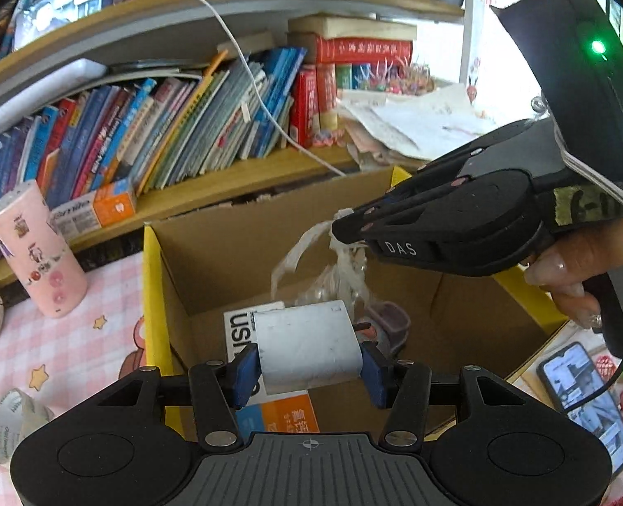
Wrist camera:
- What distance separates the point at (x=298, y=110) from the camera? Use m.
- The depth is 0.471 m.
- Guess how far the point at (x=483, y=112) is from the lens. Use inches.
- 19.2 in, roughly.
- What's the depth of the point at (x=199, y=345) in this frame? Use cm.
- That's 27.3 cm.
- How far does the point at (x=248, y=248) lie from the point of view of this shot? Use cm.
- Close to 27.7 cm.
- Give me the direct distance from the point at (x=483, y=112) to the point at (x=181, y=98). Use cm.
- Around 53.2 cm, point to point.
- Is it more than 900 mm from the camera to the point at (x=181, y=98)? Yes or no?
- No.
